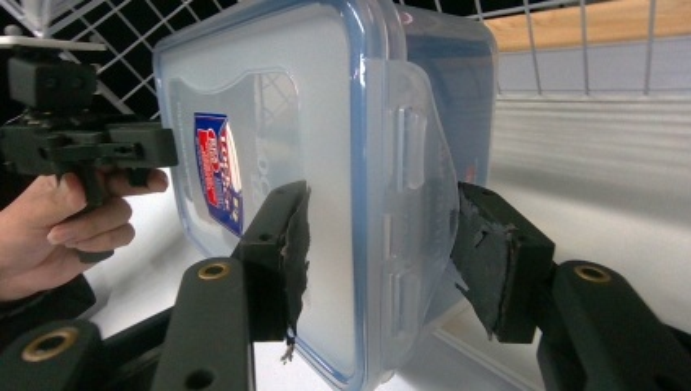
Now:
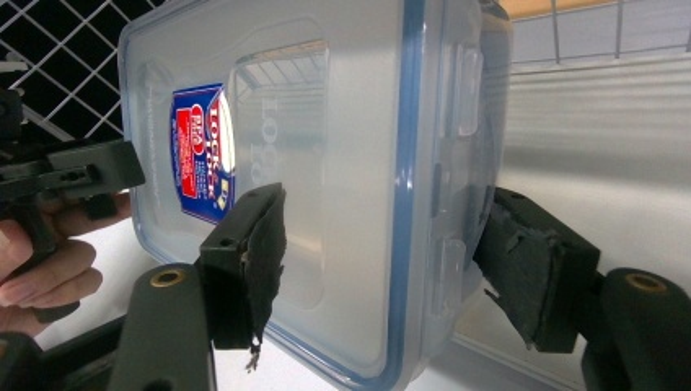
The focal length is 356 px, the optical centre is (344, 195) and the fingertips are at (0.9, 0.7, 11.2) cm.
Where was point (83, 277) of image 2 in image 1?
[119, 231]
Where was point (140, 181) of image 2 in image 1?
[173, 163]
